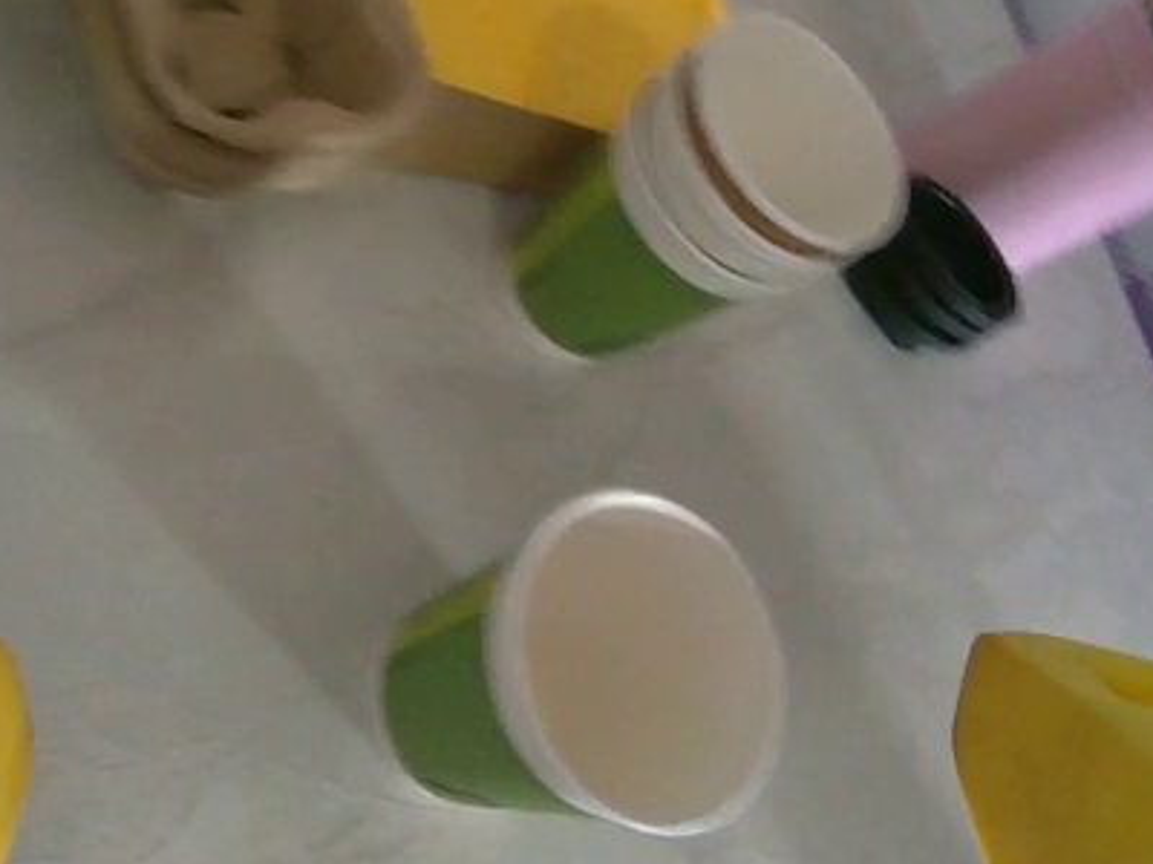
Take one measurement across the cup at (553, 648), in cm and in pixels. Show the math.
Physical size: about 11.9 cm
Edge pixels: (401, 624), (786, 686)
Apparent size = sqrt((786 - 401)^2 + (686 - 624)^2) = 390 px
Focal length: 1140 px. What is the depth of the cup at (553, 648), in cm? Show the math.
Depth = focal length * physical size / apparent size = 1140 * 11.9 / 390 = 34.8 cm
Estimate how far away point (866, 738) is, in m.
0.465
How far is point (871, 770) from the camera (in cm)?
46.0
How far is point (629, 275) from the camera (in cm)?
39.5
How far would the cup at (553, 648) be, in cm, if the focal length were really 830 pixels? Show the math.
Depth = focal length * physical size / apparent size = 830 * 11.9 / 390 = 25.3 cm
